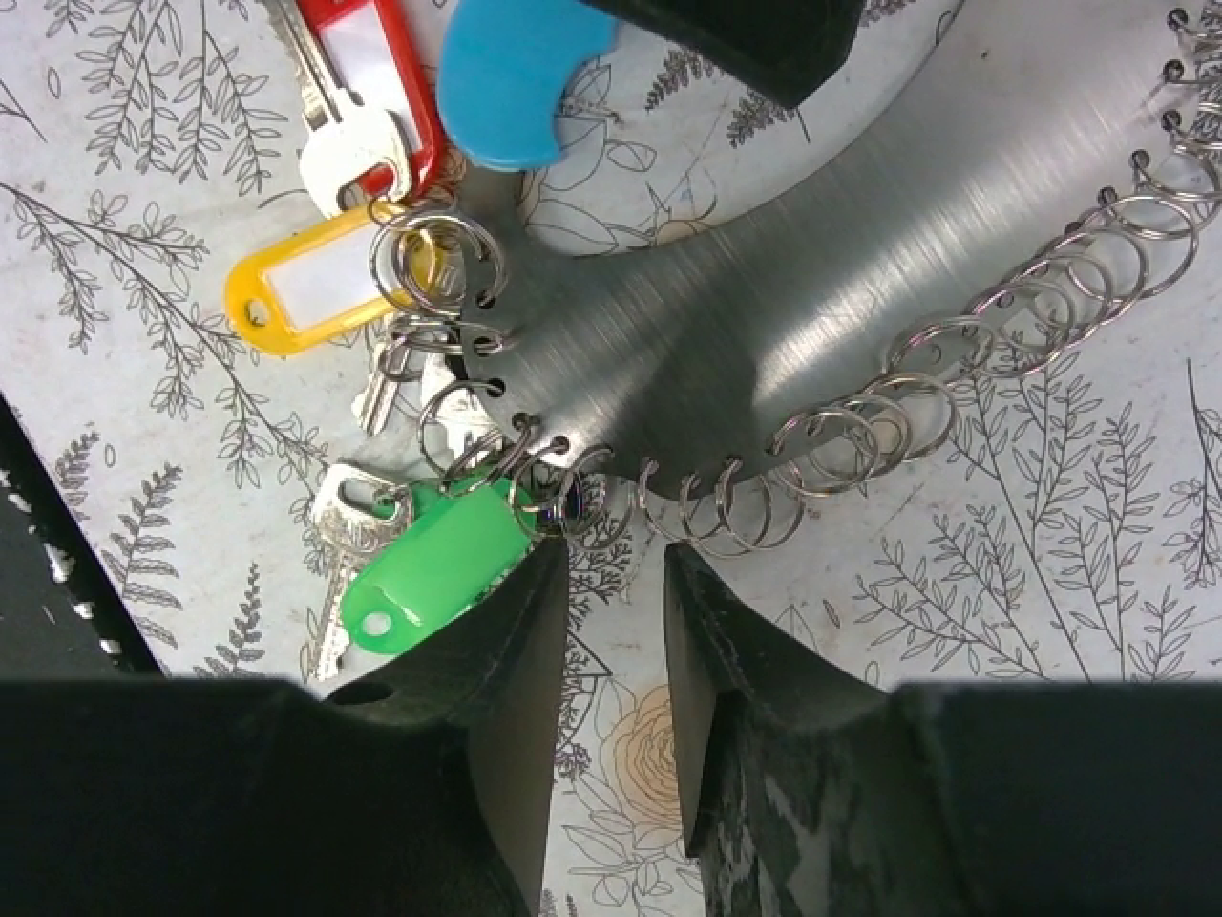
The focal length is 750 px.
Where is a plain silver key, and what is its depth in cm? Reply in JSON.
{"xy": [354, 138], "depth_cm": 15.3}
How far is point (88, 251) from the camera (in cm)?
16.1
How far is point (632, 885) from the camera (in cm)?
18.5
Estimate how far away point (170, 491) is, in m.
0.170
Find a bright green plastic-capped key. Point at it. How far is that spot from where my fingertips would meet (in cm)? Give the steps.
Where the fingertips would meet: at (614, 560), depth ≈ 14.9 cm
Bright green plastic-capped key: at (464, 539), depth ≈ 15.8 cm
Ahead = object depth − fingertip depth = 15.8 − 14.9 = 0.9 cm
Right of the fingertips ≈ -3.2 cm
Down from the fingertips ≈ -0.3 cm
Distance = √(ahead² + right² + down²) = √(0.9² + (-3.2)² + (-0.3)²) = 3.3 cm
